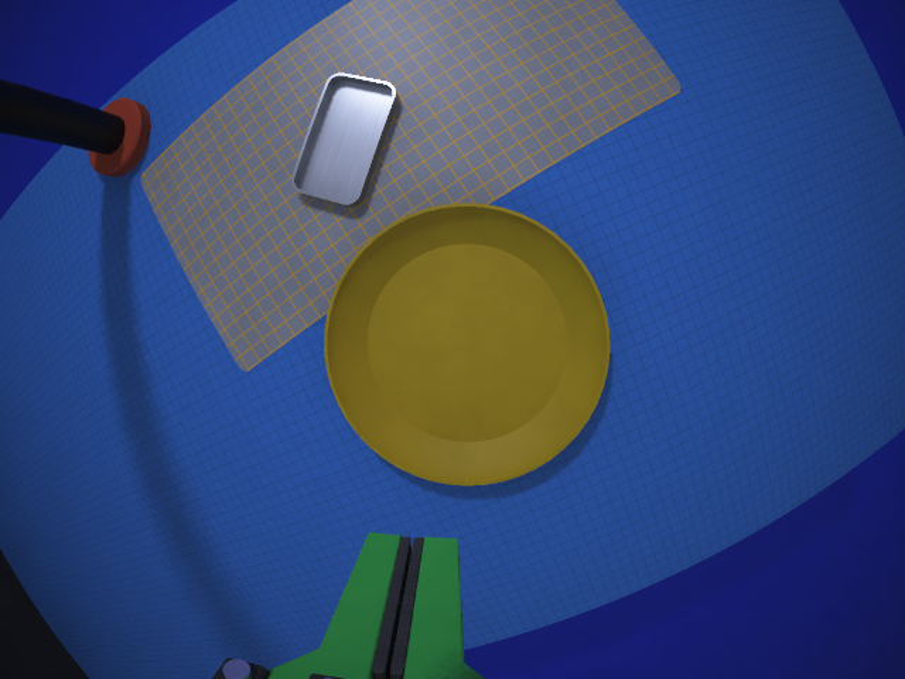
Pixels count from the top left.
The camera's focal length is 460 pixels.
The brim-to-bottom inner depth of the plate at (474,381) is 0.026 m.
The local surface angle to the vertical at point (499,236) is 53 degrees.
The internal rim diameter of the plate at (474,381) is 0.233 m.
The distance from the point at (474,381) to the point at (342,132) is 0.253 m.
